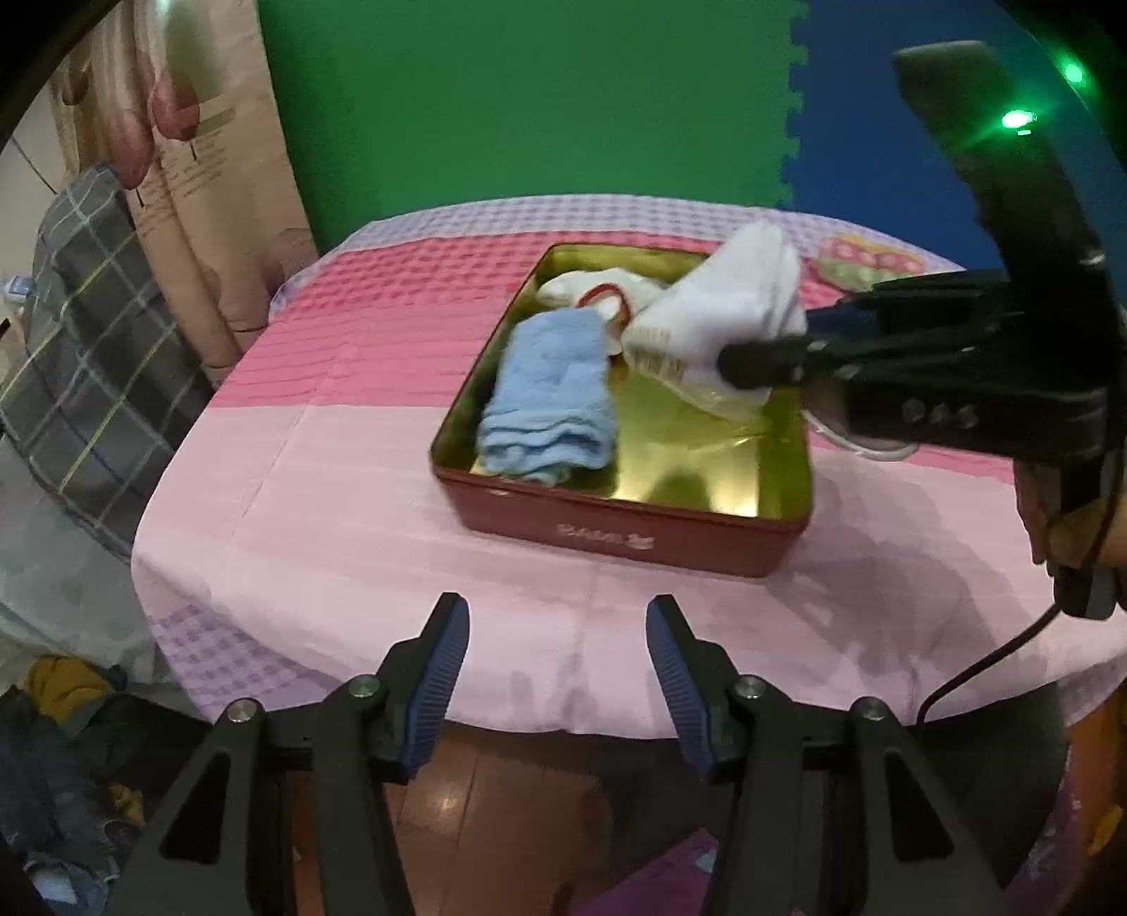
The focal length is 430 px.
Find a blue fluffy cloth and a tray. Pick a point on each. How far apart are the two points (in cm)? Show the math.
Blue fluffy cloth: pixel (549, 415), depth ≈ 21.8 cm
Tray: pixel (694, 491), depth ≈ 22.4 cm
Offset in the image plane ≈ 8.7 cm
Depth offset = 22.4 − 21.8 = 0.6 cm
Distance = √(offset in the image plane² + depth offset²) = √(8.7² + 0.6²) = 8.7 cm
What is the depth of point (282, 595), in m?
0.210
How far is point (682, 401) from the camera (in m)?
0.260
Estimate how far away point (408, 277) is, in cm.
40.7
